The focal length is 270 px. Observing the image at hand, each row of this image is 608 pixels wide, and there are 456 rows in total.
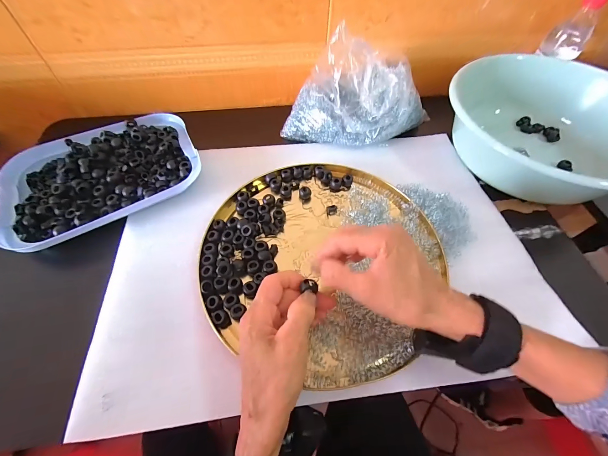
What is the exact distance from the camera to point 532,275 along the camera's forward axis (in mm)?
329

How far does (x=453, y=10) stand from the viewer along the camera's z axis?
46.2 cm

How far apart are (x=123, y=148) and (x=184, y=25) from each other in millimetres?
199

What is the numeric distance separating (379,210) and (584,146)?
1.234ft

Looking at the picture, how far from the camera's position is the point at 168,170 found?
0.39 m

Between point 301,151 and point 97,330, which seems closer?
point 97,330

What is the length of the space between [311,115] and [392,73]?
0.13 m

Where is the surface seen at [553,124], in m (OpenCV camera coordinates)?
(0.433, -0.180, 0.475)

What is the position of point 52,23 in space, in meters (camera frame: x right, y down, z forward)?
(-0.338, -0.275, 0.367)

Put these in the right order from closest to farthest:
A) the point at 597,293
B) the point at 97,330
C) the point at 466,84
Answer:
1. the point at 97,330
2. the point at 597,293
3. the point at 466,84

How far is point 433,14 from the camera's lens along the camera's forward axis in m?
0.45

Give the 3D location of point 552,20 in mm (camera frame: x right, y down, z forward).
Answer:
(438, -366, 482)

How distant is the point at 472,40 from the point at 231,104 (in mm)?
504

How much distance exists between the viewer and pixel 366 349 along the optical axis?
280 millimetres

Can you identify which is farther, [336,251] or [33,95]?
[33,95]

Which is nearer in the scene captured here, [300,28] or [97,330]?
[97,330]

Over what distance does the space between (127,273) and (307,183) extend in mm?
261

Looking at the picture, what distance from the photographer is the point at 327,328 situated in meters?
0.29

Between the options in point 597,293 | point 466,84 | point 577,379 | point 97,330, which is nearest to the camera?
point 577,379

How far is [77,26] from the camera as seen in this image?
0.38m

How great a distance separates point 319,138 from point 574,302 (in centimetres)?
43.3

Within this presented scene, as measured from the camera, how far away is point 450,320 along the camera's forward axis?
20.4 cm

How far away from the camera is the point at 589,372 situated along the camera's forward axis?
0.584 ft
